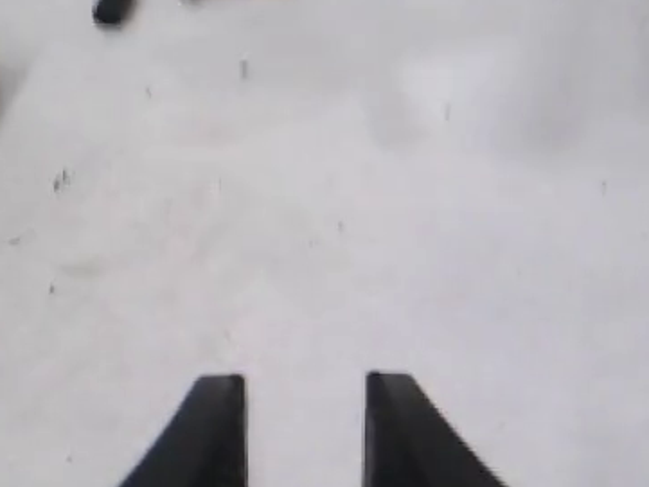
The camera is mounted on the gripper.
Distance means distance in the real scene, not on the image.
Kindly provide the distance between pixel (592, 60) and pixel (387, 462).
roughly 34.8 cm
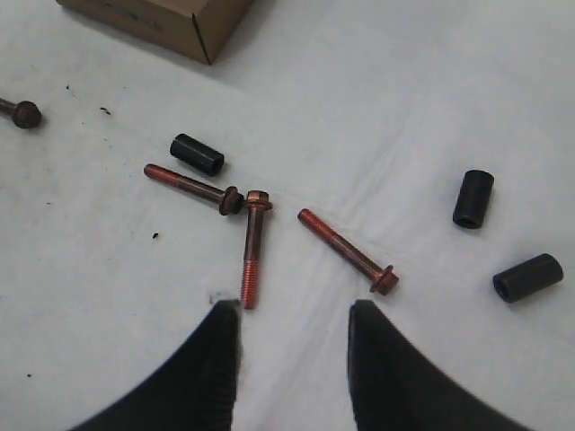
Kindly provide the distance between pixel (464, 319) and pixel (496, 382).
roughly 3.6 cm
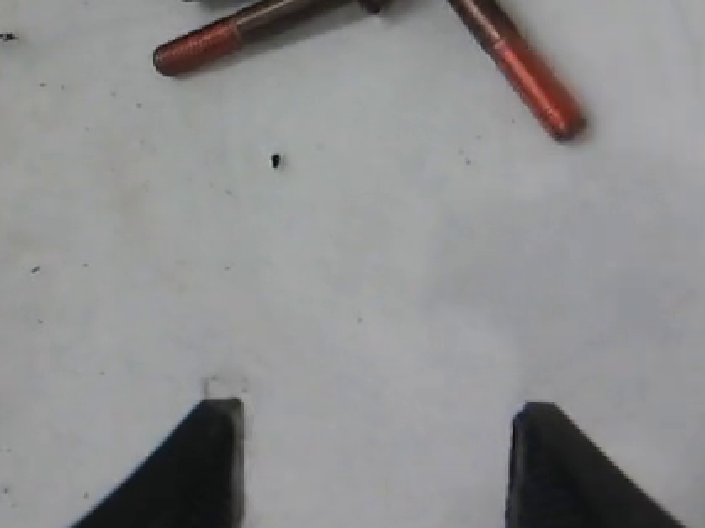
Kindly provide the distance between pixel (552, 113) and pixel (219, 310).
roughly 9.9 cm
